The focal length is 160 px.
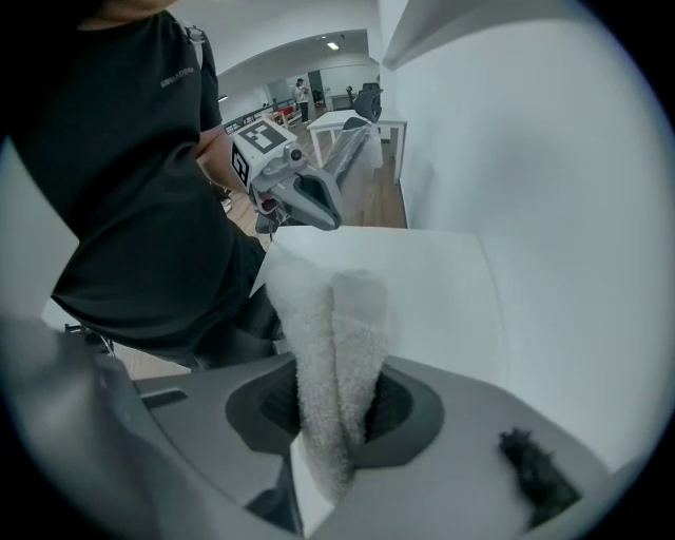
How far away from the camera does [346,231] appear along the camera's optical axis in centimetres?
43.4

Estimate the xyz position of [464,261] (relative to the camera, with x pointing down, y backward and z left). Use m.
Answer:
(-0.020, -0.339, -0.318)

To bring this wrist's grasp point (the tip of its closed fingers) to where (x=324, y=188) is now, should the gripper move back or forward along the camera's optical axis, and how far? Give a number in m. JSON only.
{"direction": "forward", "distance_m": 0.099}

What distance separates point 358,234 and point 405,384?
39.3 centimetres

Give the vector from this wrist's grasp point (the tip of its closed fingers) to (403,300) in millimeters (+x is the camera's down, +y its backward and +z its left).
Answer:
(12, -211, -144)

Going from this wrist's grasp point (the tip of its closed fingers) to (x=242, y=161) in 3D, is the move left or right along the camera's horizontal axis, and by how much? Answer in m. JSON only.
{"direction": "left", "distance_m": 0.118}

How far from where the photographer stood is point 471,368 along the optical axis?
22.1 cm

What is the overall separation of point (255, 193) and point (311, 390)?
0.225 m

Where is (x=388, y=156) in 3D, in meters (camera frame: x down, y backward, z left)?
(-1.864, -2.259, -0.837)

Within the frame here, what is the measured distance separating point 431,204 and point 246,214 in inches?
85.62

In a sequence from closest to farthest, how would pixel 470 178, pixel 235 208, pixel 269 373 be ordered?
pixel 269 373 → pixel 470 178 → pixel 235 208

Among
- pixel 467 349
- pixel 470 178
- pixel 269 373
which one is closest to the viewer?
pixel 269 373

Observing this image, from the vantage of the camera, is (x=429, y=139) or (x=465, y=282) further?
(x=429, y=139)

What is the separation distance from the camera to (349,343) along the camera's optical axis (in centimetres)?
7.1

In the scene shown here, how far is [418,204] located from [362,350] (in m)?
1.237

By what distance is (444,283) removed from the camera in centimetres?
32.0

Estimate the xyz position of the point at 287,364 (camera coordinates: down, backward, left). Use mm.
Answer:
(50, -75, 27)

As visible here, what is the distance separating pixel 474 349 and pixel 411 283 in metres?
0.191

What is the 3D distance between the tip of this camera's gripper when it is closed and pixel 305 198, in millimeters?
166

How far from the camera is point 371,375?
7.2 centimetres

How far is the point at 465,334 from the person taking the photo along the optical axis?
25.6 cm

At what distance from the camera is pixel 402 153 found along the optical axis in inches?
60.37

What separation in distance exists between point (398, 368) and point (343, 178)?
2.915ft

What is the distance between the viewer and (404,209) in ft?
5.093

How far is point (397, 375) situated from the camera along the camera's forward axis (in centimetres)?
6.6

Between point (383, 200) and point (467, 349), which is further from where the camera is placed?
point (383, 200)

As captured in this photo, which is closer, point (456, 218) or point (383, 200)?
point (456, 218)
